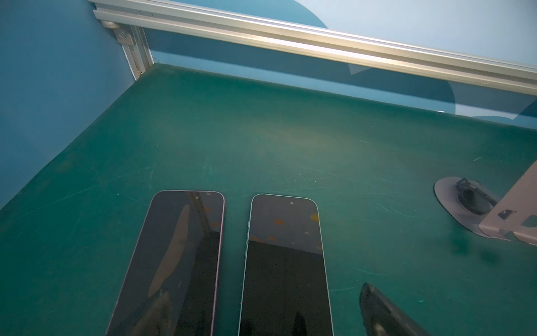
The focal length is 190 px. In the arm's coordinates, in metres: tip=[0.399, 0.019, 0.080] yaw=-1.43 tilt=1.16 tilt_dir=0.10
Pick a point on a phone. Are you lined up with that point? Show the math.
Phone: pixel (286, 301)
Spot straight below the gripper: (254, 314)
Error right in the image ≈ 0.025 m
Error up in the image ≈ 0.009 m
Image right, in the arm's axes = (cos(yaw), sin(yaw)) = (cos(-1.43), sin(-1.43)) = (0.140, -0.990)
Image up, in the arm's axes = (-sin(yaw), cos(yaw)) = (0.990, 0.140)
Move = error right × image right + error up × image up = 0.025 × (0.140, -0.990) + 0.009 × (0.990, 0.140) = (0.012, -0.023) m
New position = tip + move = (0.399, 0.019) + (0.012, -0.023) = (0.411, -0.004) m
Length of the move = √(0.012² + (-0.023)²) = 0.026 m
Lined up (within 0.02 m)? 0.026 ≥ 0.02, so no
